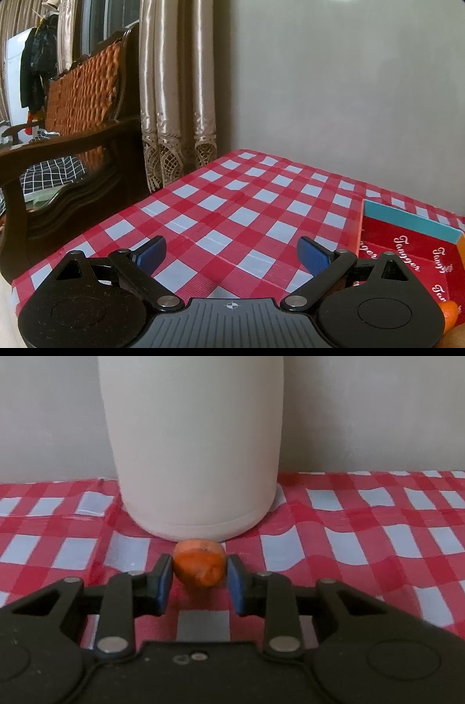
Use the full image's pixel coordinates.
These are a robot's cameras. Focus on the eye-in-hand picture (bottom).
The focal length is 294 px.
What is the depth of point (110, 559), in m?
0.20
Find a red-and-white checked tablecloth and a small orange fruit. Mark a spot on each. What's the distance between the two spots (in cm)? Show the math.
Red-and-white checked tablecloth: at (403, 540), depth ≈ 19.0 cm
Small orange fruit: at (198, 564), depth ≈ 14.1 cm
Offset in the image plane ≈ 16.4 cm
Depth offset = 19.0 - 14.1 = 4.9 cm
Distance = √(offset in the image plane² + depth offset²) = √(16.4² + 4.9²) = 17.1 cm
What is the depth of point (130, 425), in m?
0.17
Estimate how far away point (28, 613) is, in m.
0.07
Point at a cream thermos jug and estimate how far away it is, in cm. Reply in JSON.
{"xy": [191, 415], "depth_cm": 15.9}
